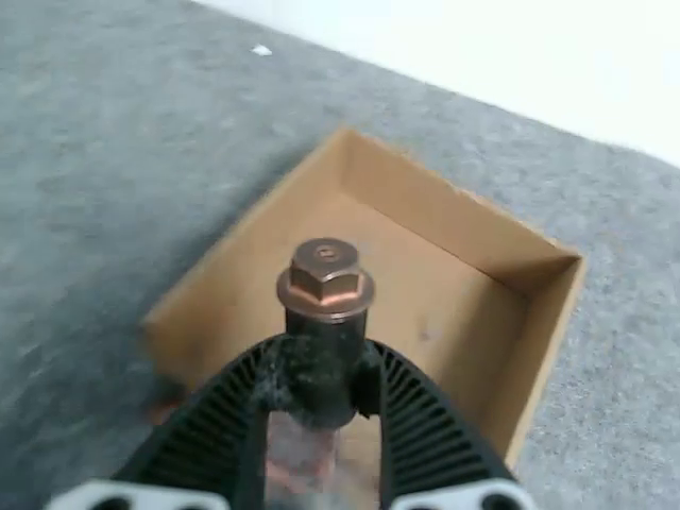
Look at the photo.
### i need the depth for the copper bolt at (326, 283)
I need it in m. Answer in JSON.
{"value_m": 0.096}

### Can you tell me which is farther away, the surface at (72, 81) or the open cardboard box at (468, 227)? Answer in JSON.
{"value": "surface at (72, 81)"}

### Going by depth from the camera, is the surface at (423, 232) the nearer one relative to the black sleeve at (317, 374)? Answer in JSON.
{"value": false}

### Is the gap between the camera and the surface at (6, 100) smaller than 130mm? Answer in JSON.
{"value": false}

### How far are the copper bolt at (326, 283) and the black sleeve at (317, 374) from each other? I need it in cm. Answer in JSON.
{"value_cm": 2.1}

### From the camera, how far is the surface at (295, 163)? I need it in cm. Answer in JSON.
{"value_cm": 31.9}

